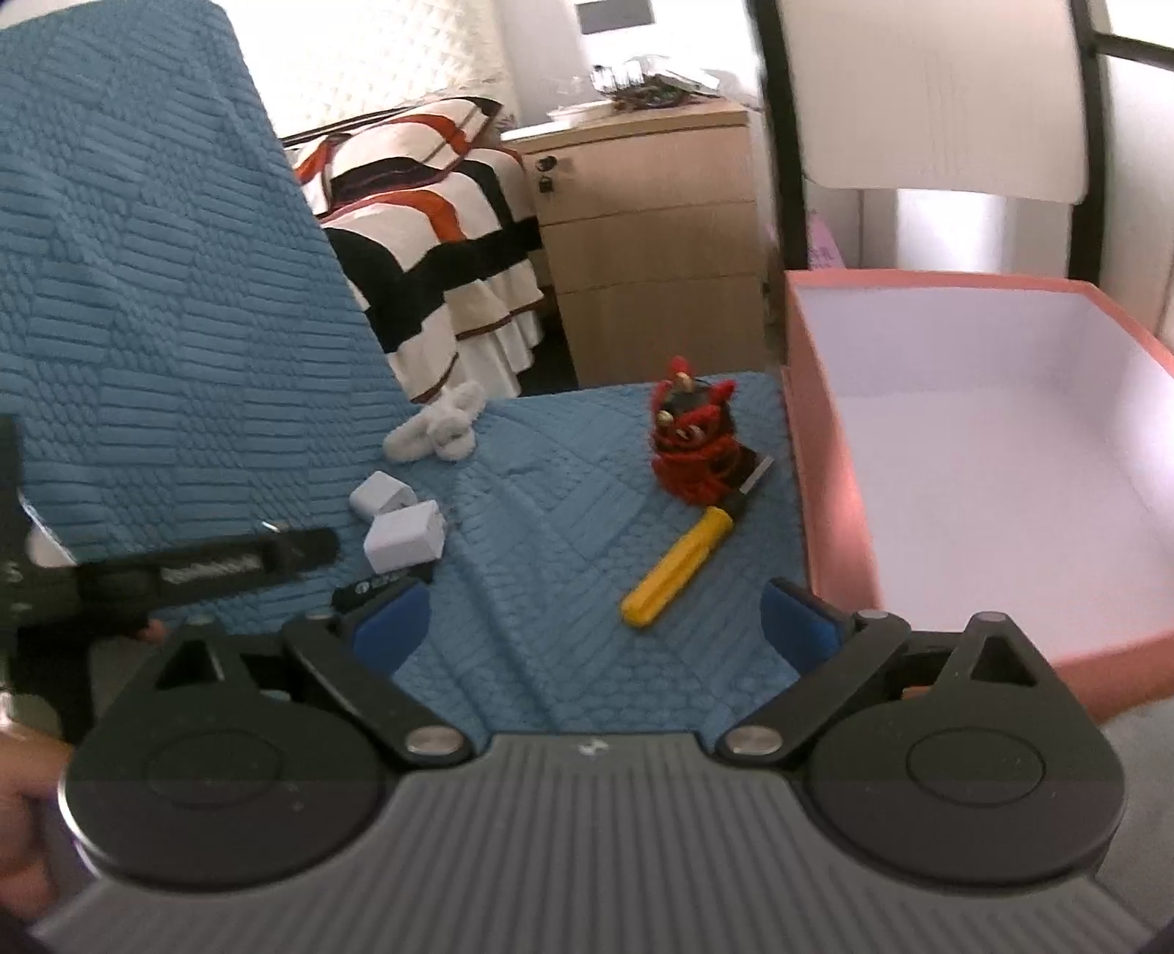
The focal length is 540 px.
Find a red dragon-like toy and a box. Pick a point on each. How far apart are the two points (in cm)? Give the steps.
Red dragon-like toy: at (698, 459), depth: about 34.4 cm
Box: at (984, 428), depth: about 36.7 cm
Difference across the image: about 25.7 cm
Depth difference = 36.7 - 34.4 = 2.3 cm
Distance = sqrt(difference across the image^2 + depth difference^2) = sqrt(25.7^2 + 2.3^2) = 25.8 cm
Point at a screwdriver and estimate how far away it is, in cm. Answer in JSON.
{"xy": [690, 551], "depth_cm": 32.6}
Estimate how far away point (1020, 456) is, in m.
0.33
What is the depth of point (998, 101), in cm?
27.5
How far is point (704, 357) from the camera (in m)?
1.10
